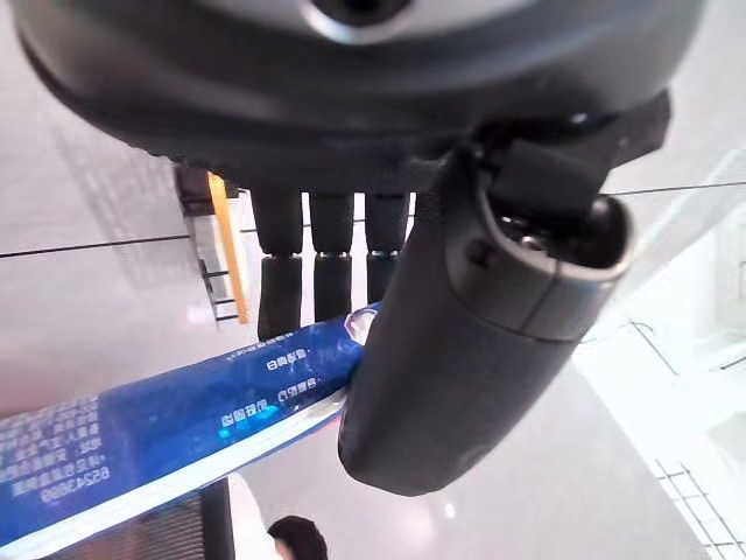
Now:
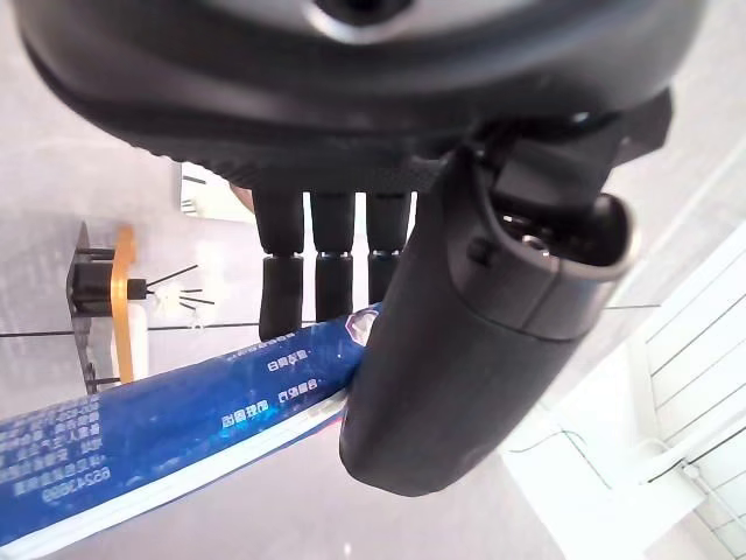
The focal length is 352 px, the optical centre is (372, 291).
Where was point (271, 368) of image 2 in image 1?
on the gripper
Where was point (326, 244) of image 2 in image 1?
on the gripper
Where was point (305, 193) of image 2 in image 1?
on the gripper
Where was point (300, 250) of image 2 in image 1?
on the gripper
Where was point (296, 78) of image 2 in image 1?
on the gripper
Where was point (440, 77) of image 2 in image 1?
on the gripper
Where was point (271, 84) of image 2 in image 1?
on the gripper
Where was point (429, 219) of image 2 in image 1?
on the gripper
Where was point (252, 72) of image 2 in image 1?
on the gripper
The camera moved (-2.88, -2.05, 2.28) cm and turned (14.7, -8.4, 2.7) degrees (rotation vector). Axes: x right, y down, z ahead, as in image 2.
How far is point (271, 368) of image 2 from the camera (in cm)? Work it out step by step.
Same point in image 1: it moves with the camera, so can't triangulate
Estimated depth ~ 5.8 cm
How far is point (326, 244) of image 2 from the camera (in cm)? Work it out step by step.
Same point in image 1: it moves with the camera, so can't triangulate
Estimated depth ~ 5.9 cm
